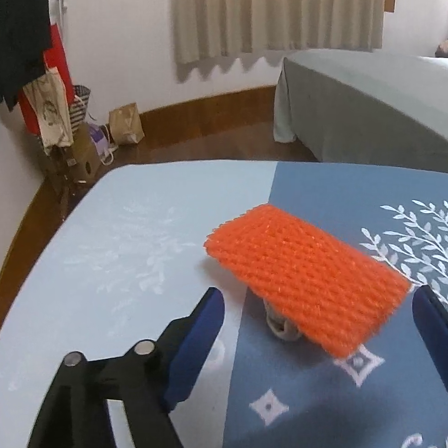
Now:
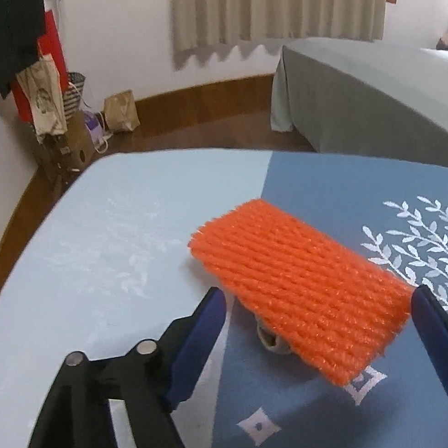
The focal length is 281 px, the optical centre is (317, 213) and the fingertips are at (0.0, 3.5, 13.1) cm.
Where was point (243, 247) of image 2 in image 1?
[254, 244]
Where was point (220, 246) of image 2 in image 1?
[233, 244]
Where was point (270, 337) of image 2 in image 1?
[278, 325]
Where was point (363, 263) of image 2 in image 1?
[360, 256]
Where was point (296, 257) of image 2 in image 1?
[300, 251]
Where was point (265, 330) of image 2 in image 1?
[274, 317]
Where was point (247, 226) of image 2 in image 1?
[256, 227]
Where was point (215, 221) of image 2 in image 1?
[228, 224]
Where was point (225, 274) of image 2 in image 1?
[239, 267]
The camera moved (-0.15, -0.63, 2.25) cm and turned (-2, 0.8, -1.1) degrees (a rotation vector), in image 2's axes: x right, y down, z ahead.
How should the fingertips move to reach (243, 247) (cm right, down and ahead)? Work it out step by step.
In image 1: (254, 244)
Lens distortion: small
Corrected for the turn = (254, 244) rotated by (2, -0.8, 1.1) degrees = (250, 233)
Shift in y = 233 - 247 = -14 px
Pixels from centre = 233 - 213 = 20 px
Depth = (focal length × move down - pixels from centre × move ahead) / shift = (281 × (-0.63) - 20 × 2.25) / (-14) = (-177.03 - 45) / (-14) = -222.03 / (-14) = 15.9 cm
Right of the camera = (x - centre x) × depth / focal length = (243 - 317) × 15.9 / 281 = -4.2 cm
Down from the camera = (y - centre y) × depth / focal length = (247 - 213) × 15.9 / 281 = 1.9 cm
From the fingertips = (right, down, depth) - fingertips = (-4.2, 1.9, 15.9) - (0.0, 3.5, 13.1) = (-4.2, -1.6, 2.8) cm
Between the fingers? no
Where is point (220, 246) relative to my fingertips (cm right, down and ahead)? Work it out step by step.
In image 1: (233, 244)
Lens distortion: too large to triangulate
Estimated depth ≈ 15.8 cm
Right of the camera ≈ -5.7 cm
Down from the camera ≈ 2.0 cm
From the fingertips = (right, down, depth) - fingertips = (-5.7, 2.0, 15.8) - (0.0, 3.5, 13.1) = (-5.7, -1.5, 2.7) cm
Between the fingers? no
